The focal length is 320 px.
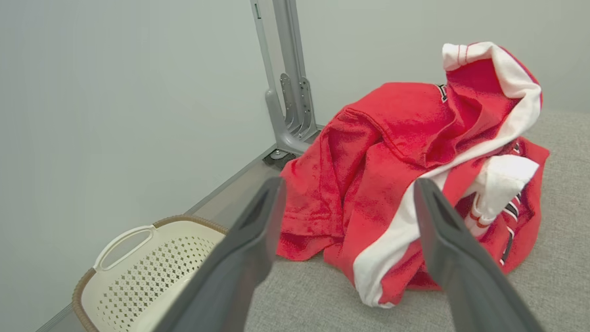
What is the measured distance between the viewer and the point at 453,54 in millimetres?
217

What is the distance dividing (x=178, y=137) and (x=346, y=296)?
0.59 m

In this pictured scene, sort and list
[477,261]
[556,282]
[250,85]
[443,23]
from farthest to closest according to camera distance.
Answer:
[250,85], [443,23], [556,282], [477,261]

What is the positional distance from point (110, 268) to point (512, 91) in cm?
62.6

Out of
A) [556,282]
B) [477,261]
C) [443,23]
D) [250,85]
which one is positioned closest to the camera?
[477,261]

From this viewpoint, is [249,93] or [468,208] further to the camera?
[249,93]

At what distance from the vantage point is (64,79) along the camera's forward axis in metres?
0.53

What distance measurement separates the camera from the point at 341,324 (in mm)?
215

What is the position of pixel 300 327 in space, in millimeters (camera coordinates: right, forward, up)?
(4, 222, -112)

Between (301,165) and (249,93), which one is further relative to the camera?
(249,93)

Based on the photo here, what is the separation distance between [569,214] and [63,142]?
0.68 metres

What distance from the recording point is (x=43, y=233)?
0.56 meters

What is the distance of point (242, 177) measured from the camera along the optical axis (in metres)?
0.99

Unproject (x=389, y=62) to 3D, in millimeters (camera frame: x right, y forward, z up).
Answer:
(244, 796, 266)

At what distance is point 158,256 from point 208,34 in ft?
1.53

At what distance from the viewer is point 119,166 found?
2.086 feet

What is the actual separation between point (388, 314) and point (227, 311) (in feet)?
0.58

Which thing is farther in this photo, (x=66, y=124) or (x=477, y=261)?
(x=66, y=124)

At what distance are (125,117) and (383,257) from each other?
0.58 meters

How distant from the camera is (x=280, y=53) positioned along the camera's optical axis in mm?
942

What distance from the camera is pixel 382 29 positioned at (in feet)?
2.50

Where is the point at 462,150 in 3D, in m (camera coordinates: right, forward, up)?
(0.109, 0.195, 0.011)

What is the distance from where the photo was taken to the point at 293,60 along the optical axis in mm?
959
